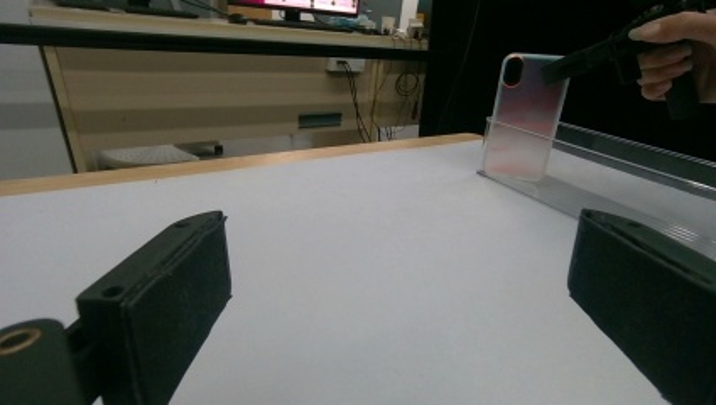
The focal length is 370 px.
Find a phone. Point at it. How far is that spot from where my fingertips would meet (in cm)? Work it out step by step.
Where the fingertips would meet: pixel (389, 226), depth ≈ 11.4 cm
Phone: pixel (522, 122), depth ≈ 44.5 cm
Forward = object depth − fingertip depth = 44.5 − 11.4 = 33.1 cm
Right of the fingertips ≈ 19.1 cm
Down from the fingertips ≈ -10.5 cm
Straight-line distance = √(forward² + right² + down²) = √(33.1² + 19.1² + (-10.5)²) = 39.6 cm
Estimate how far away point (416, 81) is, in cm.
171.3
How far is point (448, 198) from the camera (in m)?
0.406
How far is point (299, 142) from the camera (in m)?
1.630
